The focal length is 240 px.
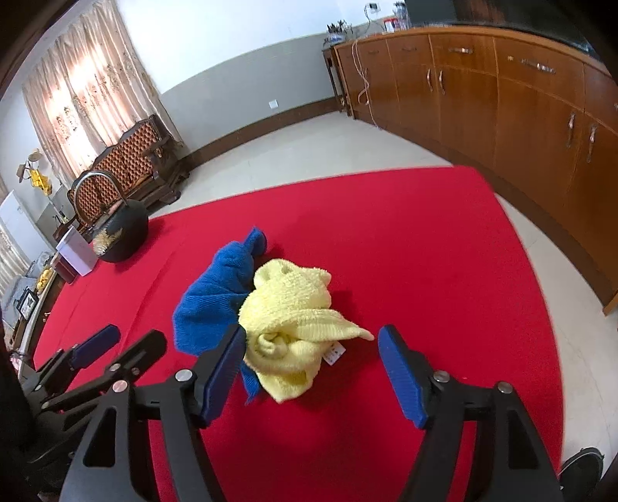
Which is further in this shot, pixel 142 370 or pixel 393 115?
pixel 393 115

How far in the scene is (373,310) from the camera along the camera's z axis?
169mm

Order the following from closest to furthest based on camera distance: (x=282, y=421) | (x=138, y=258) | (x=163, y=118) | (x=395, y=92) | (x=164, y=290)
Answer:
(x=282, y=421), (x=164, y=290), (x=138, y=258), (x=395, y=92), (x=163, y=118)

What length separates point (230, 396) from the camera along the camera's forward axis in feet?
0.501

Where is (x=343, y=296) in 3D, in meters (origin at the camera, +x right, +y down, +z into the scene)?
(0.025, 0.024, 0.185)

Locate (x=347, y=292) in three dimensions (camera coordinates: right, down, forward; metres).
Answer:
(0.029, 0.021, 0.186)

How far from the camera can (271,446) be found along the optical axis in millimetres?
121

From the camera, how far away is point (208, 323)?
159 millimetres

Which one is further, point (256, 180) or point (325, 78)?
point (325, 78)

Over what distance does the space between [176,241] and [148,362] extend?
0.891 feet

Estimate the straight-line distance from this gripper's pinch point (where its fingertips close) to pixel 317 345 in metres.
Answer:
0.008

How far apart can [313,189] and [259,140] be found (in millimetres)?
2315

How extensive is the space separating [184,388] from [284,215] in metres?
0.242

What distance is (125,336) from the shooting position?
9.03 inches

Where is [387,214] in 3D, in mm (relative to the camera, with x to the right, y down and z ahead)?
(78, -53, 232)

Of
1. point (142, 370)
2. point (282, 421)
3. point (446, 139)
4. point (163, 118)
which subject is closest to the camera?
point (142, 370)

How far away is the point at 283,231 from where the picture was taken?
10.33 inches

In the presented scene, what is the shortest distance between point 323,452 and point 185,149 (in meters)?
2.791

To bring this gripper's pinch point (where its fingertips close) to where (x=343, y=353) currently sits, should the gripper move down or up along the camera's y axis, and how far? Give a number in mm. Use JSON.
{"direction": "down", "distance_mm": 23}

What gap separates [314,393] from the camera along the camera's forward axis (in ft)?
0.459

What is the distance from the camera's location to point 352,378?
14.0cm

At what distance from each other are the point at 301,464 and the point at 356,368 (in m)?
0.075

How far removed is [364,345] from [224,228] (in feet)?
0.807

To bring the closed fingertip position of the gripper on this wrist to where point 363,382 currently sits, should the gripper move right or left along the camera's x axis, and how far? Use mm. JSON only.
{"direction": "right", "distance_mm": 32}

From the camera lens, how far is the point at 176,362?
18.5 centimetres

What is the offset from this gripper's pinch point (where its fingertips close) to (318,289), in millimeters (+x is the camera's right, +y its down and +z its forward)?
(3, -22, 17)

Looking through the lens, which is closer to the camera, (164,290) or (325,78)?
(164,290)
